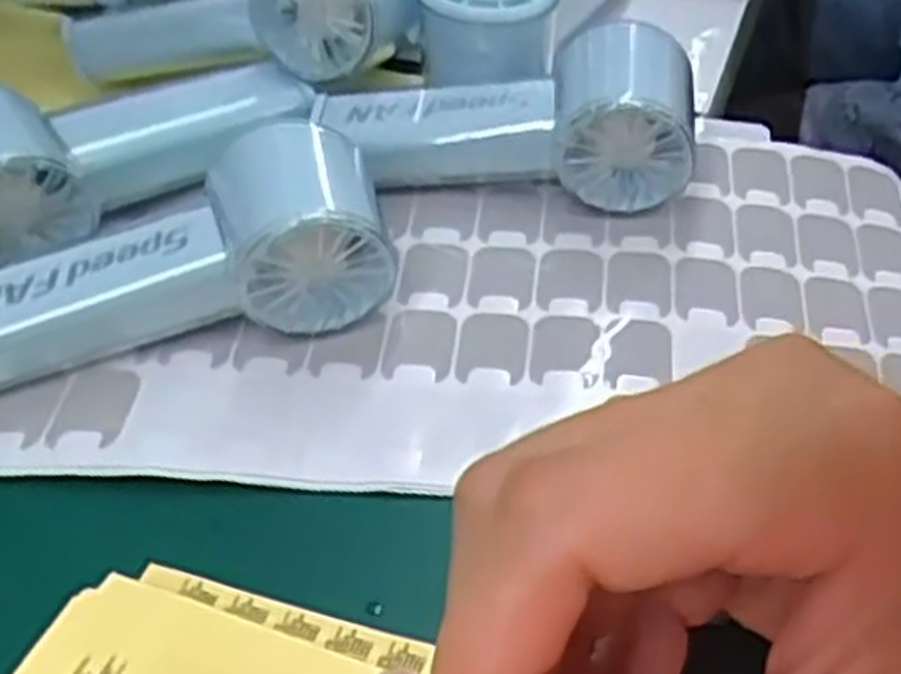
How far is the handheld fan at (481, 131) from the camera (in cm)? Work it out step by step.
Endpoints: (373, 185), (695, 97)
Real span ≈ 13.5 cm
Span in the image = sqrt((695 - 373)^2 + (185 - 97)^2) = 334 px
Focal length ≈ 1080 px
Depth = focal length * real span / span in the image = 1080 * 13.5 / 334 = 43.7 cm
